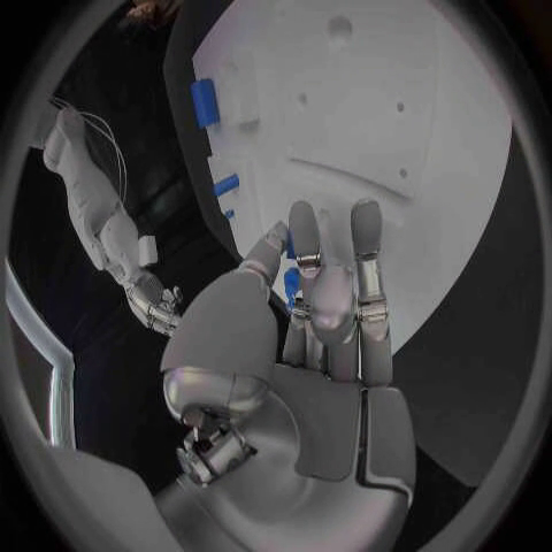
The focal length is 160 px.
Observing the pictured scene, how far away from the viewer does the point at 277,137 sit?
134 mm

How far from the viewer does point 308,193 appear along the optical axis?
140 millimetres

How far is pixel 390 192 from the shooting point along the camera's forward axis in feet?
0.280

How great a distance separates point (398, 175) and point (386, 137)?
2.0 cm

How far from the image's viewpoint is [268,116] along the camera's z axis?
5.00 inches

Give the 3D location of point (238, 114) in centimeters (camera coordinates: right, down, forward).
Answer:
(-4.1, -13.1, 12.4)

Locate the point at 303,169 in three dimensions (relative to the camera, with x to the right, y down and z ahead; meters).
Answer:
(0.022, -0.079, 0.132)

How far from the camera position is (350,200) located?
0.365 feet

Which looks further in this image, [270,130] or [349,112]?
[270,130]

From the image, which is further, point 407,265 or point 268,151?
point 268,151

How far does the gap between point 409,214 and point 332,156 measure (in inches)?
2.49

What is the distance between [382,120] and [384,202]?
0.147 ft

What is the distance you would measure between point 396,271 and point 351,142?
8.5cm

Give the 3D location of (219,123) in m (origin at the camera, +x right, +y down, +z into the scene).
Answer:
(-0.095, -0.192, 0.193)

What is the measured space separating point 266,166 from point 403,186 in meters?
0.144

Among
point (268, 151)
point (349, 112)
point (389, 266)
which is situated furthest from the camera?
point (268, 151)

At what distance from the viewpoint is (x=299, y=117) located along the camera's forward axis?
102 mm

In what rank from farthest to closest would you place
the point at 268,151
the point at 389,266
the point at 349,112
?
1. the point at 268,151
2. the point at 389,266
3. the point at 349,112

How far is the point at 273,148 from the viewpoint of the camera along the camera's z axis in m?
0.146

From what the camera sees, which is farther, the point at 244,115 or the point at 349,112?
the point at 244,115

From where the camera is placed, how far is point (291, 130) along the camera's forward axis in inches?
4.48

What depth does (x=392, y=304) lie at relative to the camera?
120 millimetres
